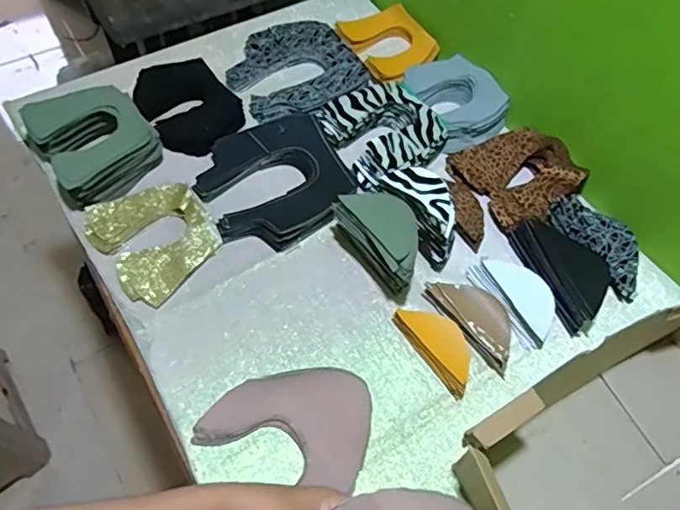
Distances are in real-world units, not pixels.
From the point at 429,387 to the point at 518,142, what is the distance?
14.55 inches

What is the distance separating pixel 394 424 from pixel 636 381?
27.3 cm

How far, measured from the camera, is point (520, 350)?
0.620 metres

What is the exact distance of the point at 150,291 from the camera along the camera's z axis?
0.644 metres

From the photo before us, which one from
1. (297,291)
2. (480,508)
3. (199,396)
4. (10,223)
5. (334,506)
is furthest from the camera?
(10,223)

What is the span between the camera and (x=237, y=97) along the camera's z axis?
784mm

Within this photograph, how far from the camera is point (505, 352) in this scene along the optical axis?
610 mm

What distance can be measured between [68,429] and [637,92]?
1311 millimetres

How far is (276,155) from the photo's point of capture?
738 millimetres

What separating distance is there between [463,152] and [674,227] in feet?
0.904

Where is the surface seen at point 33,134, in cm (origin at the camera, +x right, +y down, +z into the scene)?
(-40.8, -16.1, 73.6)

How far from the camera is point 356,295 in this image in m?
0.651

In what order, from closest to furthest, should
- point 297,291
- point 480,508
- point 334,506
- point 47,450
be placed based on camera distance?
point 334,506 → point 480,508 → point 297,291 → point 47,450

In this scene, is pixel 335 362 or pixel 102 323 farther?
pixel 102 323

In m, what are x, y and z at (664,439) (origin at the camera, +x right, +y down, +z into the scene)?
(0.342, 0.195, 0.567)

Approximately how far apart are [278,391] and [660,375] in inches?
16.56

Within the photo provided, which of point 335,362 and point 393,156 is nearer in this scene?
point 335,362

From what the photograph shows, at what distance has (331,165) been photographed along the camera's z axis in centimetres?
72.6

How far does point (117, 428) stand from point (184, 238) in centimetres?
82.3

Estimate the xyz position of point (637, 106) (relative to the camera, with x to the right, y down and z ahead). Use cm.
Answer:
(34.9, -17.4, 63.4)

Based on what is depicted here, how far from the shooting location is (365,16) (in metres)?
0.932

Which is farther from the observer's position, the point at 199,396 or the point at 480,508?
the point at 199,396

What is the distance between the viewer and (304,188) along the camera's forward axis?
0.708 meters
